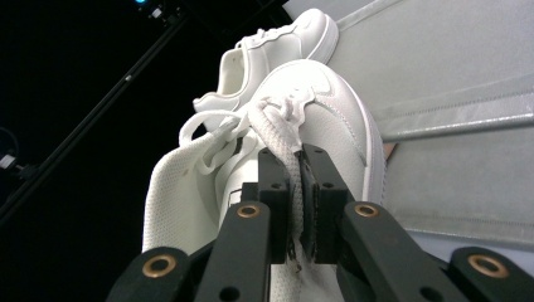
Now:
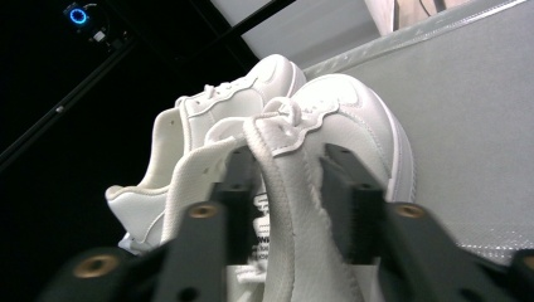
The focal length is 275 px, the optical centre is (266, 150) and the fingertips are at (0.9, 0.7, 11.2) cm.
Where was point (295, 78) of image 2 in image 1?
[328, 27]
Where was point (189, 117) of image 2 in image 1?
[248, 49]
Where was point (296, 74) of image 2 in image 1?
[329, 24]
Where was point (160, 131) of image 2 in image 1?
[225, 66]
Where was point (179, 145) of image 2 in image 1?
[239, 75]
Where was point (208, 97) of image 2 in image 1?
[260, 37]
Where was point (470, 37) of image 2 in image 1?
out of view
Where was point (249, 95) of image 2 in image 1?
[290, 37]
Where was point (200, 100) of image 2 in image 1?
[255, 38]
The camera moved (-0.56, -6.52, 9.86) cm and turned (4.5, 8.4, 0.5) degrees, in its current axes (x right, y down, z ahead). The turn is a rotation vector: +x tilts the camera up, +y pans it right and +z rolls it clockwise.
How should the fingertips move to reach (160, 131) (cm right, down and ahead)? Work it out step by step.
In image 1: (225, 66)
Lens distortion: small
Without the rotation = (225, 66) rotated by (-4.5, -8.4, -0.5) degrees = (183, 87)
Parallax in y = 87 − 131 = -44 px
Pixels from centre = 87 − 150 = -63 px
Depth = (focal length × move down − pixels from centre × move ahead) / parallax = (275 × (-6.52) − (-63) × 9.86) / (-44) = (-1793 − (-621.18)) / (-44) = -1171.82 / (-44) = 26.6 cm
Right of the camera = (x − centre x) × depth / focal length = (160 − 266) × 26.6 / 275 = -10.3 cm
Down from the camera = (y − centre y) × depth / focal length = (131 − 150) × 26.6 / 275 = -1.8 cm
From the fingertips = (right, down, depth) − fingertips = (-10.3, -1.8, 26.6) − (0.9, 0.7, 11.2) = (-11.2, -2.5, 15.4) cm
Would closing now pinch that exact spot? no
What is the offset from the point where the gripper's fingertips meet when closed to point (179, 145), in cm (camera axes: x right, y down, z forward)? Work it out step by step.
In image 1: (239, 75)
Lens distortion: small
Without the rotation = (239, 75) rotated by (-4.5, -8.4, -0.5) degrees = (198, 97)
Parallax in y = 97 − 145 = -48 px
Pixels from centre = 97 − 150 = -53 px
Depth = (focal length × move down − pixels from centre × move ahead) / parallax = (275 × (-6.52) − (-53) × 9.86) / (-48) = (-1793 − (-522.58)) / (-48) = -1270.42 / (-48) = 26.5 cm
Right of the camera = (x − centre x) × depth / focal length = (179 − 266) × 26.5 / 275 = -8.4 cm
Down from the camera = (y − centre y) × depth / focal length = (145 − 150) × 26.5 / 275 = -0.5 cm
From the fingertips = (right, down, depth) − fingertips = (-8.4, -0.5, 26.5) − (0.9, 0.7, 11.2) = (-9.3, -1.2, 15.3) cm
Would closing now pinch that exact spot? no
